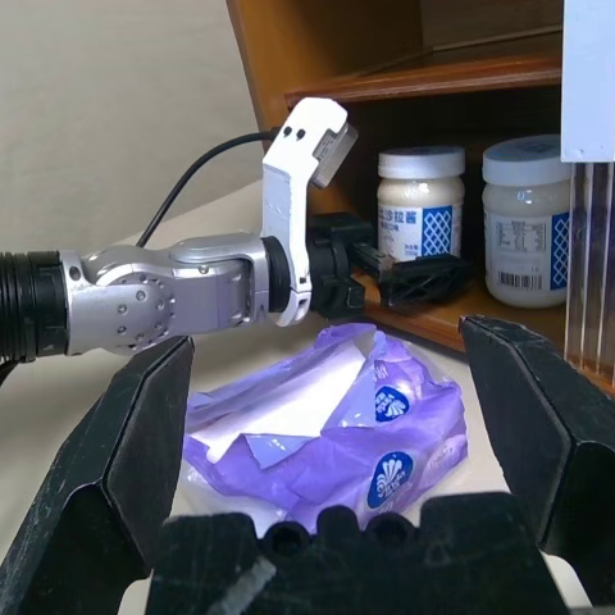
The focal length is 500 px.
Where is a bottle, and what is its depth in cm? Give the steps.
Location: (527, 195)
Opposite edges: (527, 137), (527, 306)
Apparent span = 306 - 137 = 169 px
Physical span ≈ 10.2 cm
Depth = focal length * physical span / apparent span = 500 * 10.2 / 169 = 30.2 cm
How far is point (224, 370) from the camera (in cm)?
35.1
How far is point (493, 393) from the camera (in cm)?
9.3
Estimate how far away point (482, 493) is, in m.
0.061
